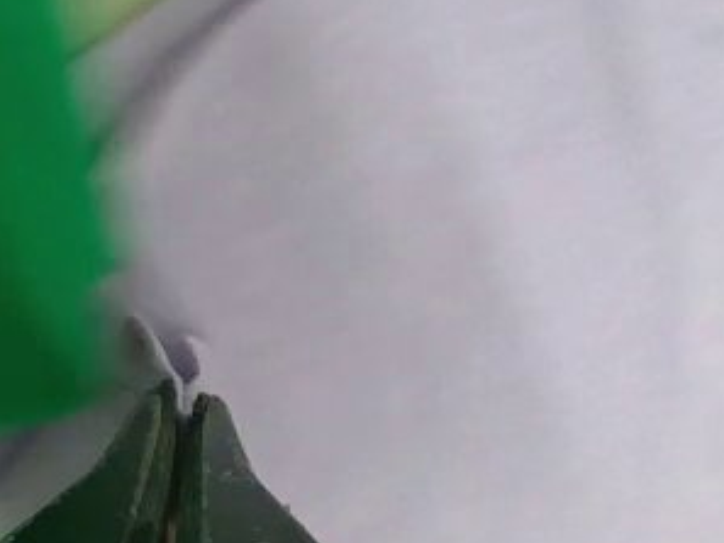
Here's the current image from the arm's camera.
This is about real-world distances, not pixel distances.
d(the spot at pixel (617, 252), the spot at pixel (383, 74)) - 9.7 cm
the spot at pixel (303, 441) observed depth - 24.2 cm
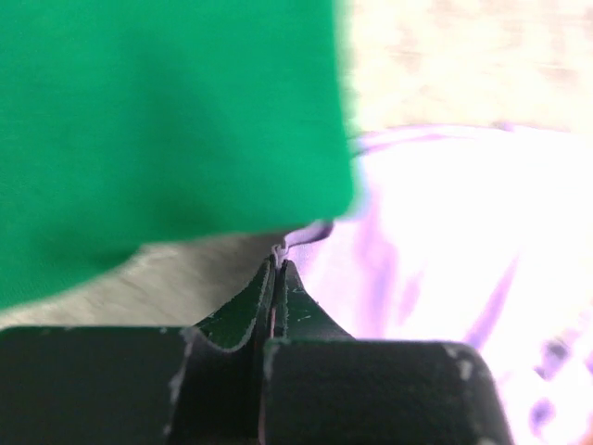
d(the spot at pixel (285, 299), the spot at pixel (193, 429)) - 6.0 cm
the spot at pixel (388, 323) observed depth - 26.0 cm
